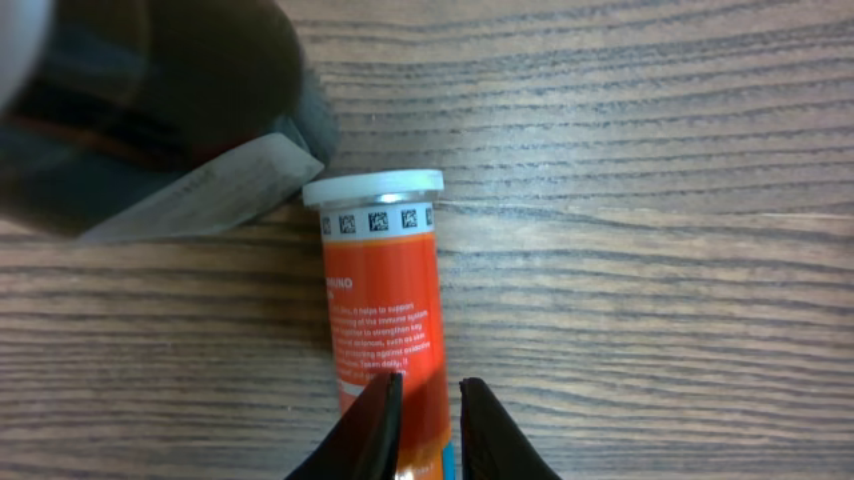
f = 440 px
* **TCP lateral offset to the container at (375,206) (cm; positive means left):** 1
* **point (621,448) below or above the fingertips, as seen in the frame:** below
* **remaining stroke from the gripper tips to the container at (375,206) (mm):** 16
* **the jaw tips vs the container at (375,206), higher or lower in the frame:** lower
